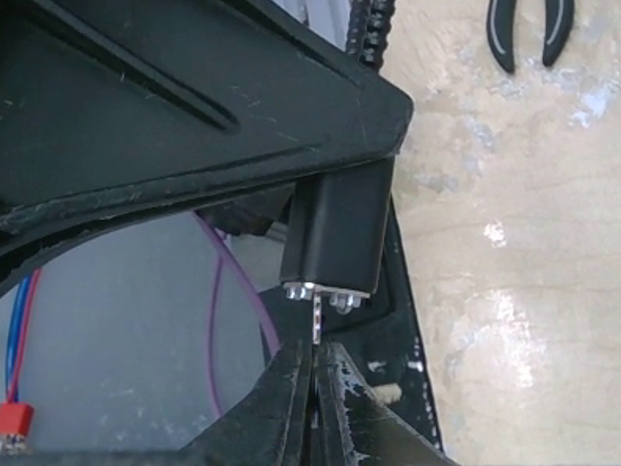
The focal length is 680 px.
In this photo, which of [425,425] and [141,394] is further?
[141,394]

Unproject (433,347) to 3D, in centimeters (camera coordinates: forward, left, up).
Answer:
(44.3, -8.1, -7.5)

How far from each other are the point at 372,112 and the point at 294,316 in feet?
1.263

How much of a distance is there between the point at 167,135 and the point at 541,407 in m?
0.333

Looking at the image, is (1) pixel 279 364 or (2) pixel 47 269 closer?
(1) pixel 279 364

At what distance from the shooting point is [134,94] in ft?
0.411

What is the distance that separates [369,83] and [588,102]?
0.329 metres

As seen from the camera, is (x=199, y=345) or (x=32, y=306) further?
(x=32, y=306)

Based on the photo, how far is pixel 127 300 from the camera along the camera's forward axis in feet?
2.067

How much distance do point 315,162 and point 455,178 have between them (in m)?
0.346

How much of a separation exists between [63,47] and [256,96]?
35 mm

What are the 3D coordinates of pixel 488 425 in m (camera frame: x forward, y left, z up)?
(0.408, -0.108, -0.117)

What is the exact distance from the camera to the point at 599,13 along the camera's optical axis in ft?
1.397

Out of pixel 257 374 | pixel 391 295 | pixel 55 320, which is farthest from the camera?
pixel 55 320

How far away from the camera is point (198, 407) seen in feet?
1.792

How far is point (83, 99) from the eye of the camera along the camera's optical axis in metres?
0.124

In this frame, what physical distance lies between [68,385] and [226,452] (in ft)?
2.062

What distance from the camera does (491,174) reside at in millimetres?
446

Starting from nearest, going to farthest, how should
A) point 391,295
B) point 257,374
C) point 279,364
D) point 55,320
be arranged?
point 279,364, point 391,295, point 257,374, point 55,320

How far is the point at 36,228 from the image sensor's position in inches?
4.55

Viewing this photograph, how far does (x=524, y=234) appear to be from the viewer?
0.423 m

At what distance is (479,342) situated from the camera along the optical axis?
0.424 meters

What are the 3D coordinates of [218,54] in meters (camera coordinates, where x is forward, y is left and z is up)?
(0.129, 0.017, 0.034)
